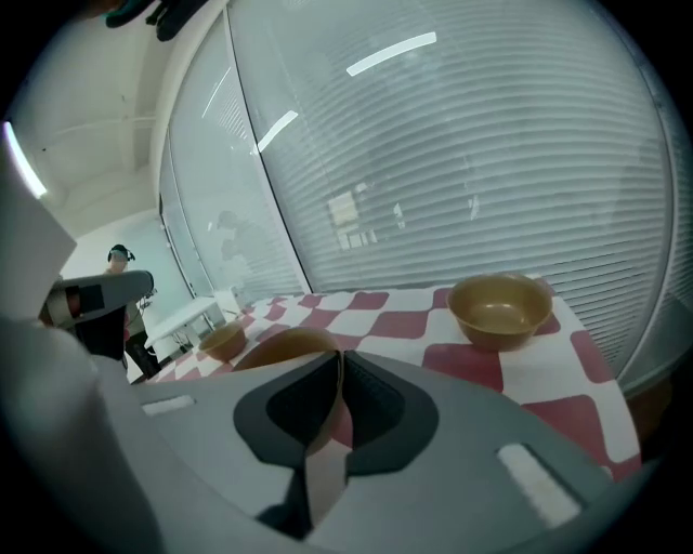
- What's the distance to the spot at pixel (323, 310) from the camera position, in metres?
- About 0.355 m.
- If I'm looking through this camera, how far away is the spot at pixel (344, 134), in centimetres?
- Around 27.1 cm.
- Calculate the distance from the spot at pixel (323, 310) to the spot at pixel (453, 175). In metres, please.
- That's roughly 0.361 m.
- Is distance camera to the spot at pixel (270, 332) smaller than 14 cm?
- No.
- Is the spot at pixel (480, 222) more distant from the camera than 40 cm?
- No.
